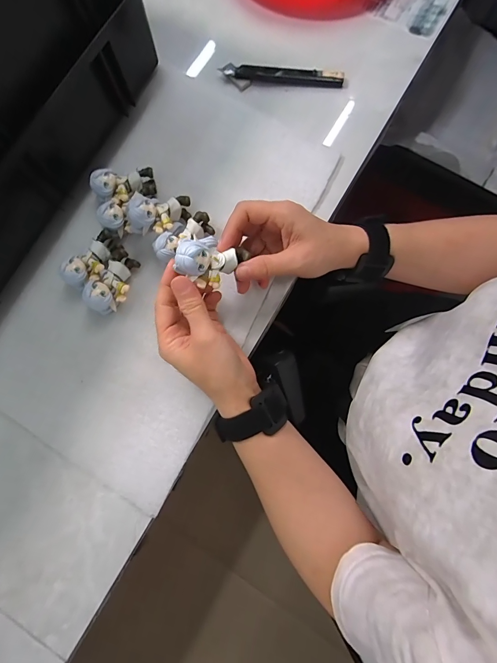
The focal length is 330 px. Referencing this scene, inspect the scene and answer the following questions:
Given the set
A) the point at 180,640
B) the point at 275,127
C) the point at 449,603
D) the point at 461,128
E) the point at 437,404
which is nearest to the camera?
the point at 449,603

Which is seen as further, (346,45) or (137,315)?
(346,45)

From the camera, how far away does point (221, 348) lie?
26.0 cm

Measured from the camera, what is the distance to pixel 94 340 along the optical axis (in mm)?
329

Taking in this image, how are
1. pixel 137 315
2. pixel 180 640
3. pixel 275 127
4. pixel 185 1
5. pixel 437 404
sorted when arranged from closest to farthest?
pixel 437 404, pixel 137 315, pixel 275 127, pixel 185 1, pixel 180 640

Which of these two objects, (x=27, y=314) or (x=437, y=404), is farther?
(x=27, y=314)

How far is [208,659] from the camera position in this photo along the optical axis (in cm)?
133.2

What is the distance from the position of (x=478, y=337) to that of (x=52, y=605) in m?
0.419

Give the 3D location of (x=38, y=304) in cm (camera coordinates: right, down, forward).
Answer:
(-21.3, -2.7, 33.8)

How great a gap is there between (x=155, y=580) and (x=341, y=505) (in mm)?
1525

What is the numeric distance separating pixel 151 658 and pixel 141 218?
1.679m

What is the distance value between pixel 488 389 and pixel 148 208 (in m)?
0.309

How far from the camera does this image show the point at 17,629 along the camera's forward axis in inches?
11.36

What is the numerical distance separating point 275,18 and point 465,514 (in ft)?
1.748

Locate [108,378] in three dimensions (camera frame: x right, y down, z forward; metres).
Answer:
(-0.135, 0.045, 0.322)

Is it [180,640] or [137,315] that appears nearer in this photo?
[137,315]

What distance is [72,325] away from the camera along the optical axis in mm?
332

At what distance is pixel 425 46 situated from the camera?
38.3 centimetres

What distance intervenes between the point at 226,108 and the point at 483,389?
0.375 meters

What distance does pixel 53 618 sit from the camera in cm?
28.9

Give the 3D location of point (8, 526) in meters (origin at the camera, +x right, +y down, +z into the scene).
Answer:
(-0.218, 0.177, 0.302)

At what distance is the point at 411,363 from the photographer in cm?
32.0

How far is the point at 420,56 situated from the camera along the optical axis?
38.1cm
